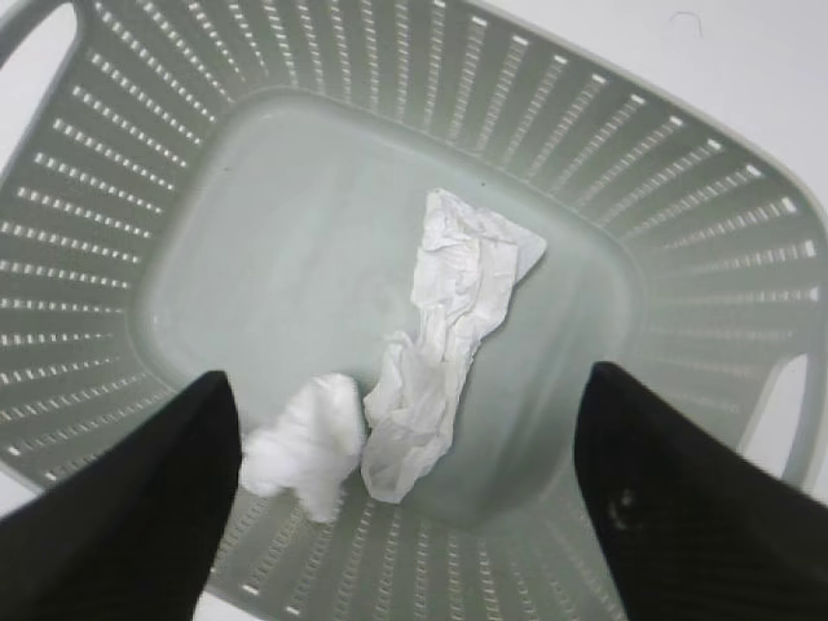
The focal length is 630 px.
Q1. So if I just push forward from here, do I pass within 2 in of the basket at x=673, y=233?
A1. no

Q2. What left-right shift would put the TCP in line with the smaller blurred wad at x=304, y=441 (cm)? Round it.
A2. 4 cm left to line up with the smaller blurred wad at x=304, y=441.

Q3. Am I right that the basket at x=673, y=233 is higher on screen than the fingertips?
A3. Yes.

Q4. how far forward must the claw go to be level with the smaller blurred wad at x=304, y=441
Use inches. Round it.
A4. Roughly 3 in.

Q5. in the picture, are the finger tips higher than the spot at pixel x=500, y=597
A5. Yes.

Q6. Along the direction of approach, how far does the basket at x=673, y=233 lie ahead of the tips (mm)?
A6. 99 mm from the fingertips.

